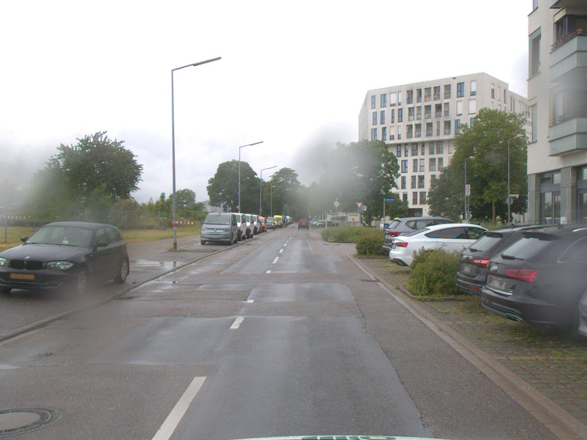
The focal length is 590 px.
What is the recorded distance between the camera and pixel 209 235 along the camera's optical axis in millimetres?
35811

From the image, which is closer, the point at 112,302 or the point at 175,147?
the point at 112,302

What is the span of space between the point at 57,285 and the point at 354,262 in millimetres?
12080

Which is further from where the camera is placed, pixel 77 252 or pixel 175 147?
pixel 175 147

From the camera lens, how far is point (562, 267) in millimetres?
7230

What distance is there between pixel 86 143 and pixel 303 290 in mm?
71423

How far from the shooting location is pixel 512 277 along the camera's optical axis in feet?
25.2

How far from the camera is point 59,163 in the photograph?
80.4 meters

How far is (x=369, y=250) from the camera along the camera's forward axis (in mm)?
24637

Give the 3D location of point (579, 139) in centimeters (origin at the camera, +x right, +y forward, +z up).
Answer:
(1022, 2074, 275)

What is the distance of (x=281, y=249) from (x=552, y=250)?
21477mm

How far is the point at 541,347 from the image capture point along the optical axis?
7038mm

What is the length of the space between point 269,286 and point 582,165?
14486 millimetres

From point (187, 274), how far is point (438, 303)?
8.17 m

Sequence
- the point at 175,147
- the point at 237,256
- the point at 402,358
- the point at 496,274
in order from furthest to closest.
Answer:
the point at 175,147 > the point at 237,256 > the point at 496,274 > the point at 402,358

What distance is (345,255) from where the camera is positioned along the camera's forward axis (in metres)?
25.3

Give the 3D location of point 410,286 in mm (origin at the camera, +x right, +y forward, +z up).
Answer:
(2579, 12997, -1412)

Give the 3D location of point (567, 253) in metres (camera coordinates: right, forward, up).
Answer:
(3.43, 7.30, -0.40)

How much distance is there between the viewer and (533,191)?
2595 cm

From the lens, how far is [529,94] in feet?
86.7

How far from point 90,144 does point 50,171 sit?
6784mm

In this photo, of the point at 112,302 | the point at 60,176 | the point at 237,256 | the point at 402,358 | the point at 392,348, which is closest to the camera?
the point at 402,358

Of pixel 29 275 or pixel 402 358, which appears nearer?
pixel 402 358
